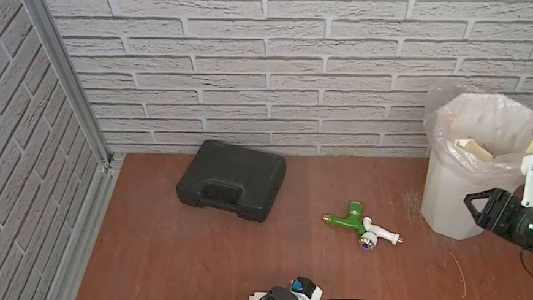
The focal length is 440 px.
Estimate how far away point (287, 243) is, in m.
1.06
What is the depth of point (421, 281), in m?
0.99
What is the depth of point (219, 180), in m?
1.09
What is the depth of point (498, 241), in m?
1.05
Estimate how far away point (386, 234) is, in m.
1.05
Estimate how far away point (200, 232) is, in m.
1.08
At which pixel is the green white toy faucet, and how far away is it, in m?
(356, 218), 1.078 m
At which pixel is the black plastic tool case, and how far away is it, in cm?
(246, 181), 108.9 cm
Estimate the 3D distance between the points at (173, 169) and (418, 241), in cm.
68.0
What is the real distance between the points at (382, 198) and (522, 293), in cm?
38.9
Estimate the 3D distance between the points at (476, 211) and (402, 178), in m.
0.49
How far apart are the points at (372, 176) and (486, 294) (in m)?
0.40
